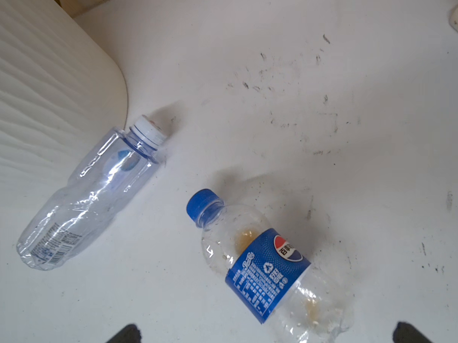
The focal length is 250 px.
To make the blue-capped bottle near (287, 292)'s bounding box enclose the white cap near (144, 127) as well, do you extend it on the left or right side?
A. left B. right
Answer: A
Working leftmost-first in the camera view, which should be grasped before the other, the blue-capped bottle near (287, 292) or the white cap near (144, 127)?
A. the white cap B. the blue-capped bottle
Answer: A
In top-left-origin pixel coordinates, would checking whether the y of the white cap near (144, 127) is below the y of the blue-capped bottle near (287, 292) numerically return true?
A. no B. yes
Answer: B
